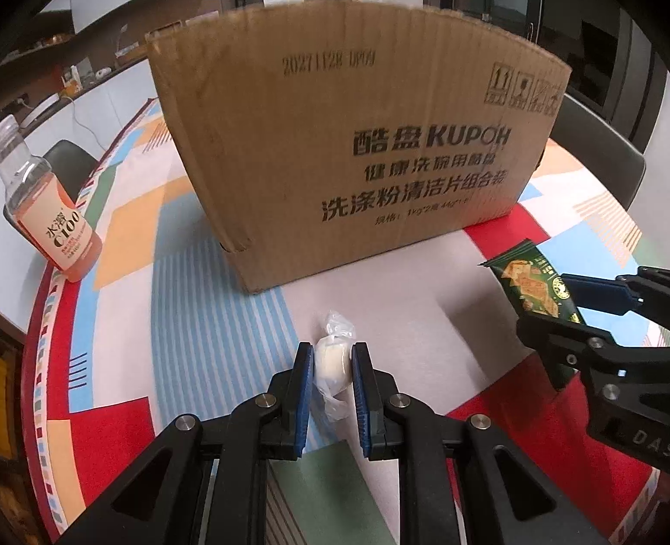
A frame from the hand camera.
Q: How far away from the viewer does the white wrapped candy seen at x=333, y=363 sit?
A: 12.3 centimetres.
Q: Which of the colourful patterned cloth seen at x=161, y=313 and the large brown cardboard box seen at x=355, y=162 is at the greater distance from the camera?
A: The colourful patterned cloth.
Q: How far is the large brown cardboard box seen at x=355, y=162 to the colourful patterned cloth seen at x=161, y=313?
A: 16.4 centimetres.
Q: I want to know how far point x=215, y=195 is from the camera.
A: 9.8 centimetres.
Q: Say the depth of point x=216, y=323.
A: 15.7 centimetres.
